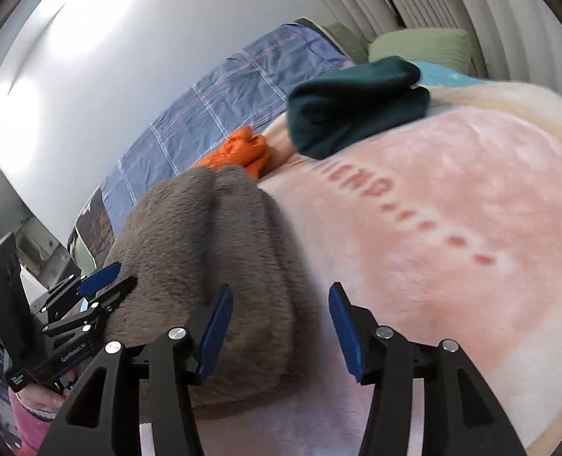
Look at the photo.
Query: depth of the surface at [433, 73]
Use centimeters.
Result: 43.7 cm
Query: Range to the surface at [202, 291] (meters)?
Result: 0.148 m
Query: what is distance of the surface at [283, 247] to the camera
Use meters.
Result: 0.202 m
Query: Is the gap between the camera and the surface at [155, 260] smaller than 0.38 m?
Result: Yes
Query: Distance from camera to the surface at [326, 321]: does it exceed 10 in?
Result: No
